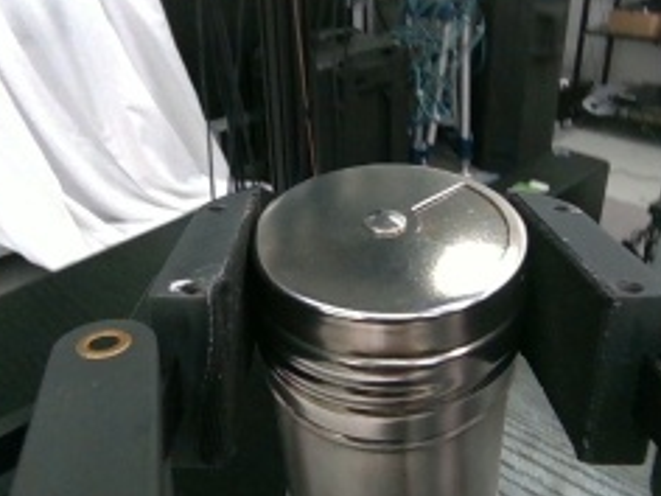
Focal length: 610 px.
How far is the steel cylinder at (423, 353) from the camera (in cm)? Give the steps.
True size ≈ 3.2 cm
Opposite edges: (261, 353), (513, 353)
Apparent size = 513 - 261 = 252 px
Depth = focal length × true size / apparent size = 610 × 3.2 / 252 = 7.7 cm
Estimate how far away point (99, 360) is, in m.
0.062
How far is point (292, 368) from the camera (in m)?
0.073
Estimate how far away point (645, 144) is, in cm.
271.2
